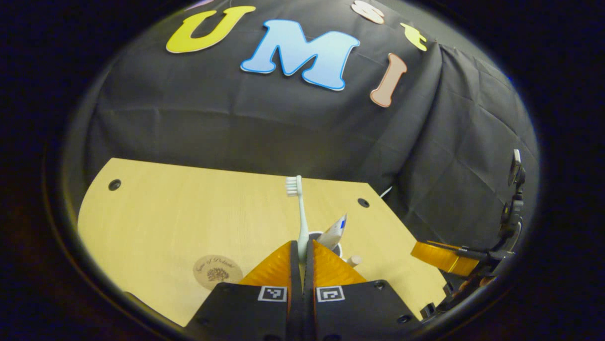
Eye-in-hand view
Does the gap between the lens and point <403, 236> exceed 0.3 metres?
yes

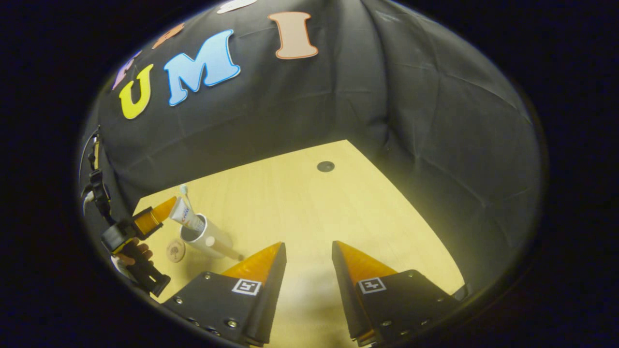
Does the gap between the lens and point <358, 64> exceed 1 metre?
no

